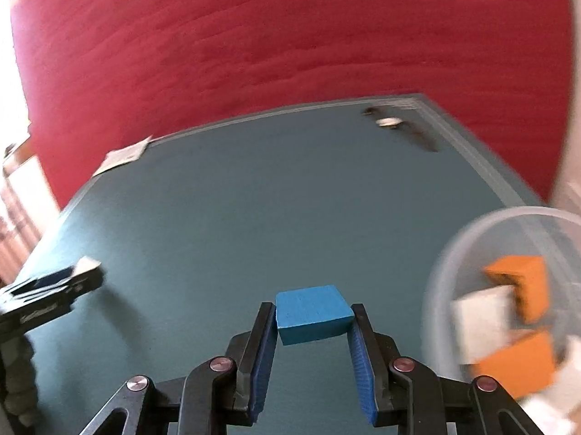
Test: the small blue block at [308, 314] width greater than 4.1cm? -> No
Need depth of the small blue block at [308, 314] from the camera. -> Roughly 10.5cm
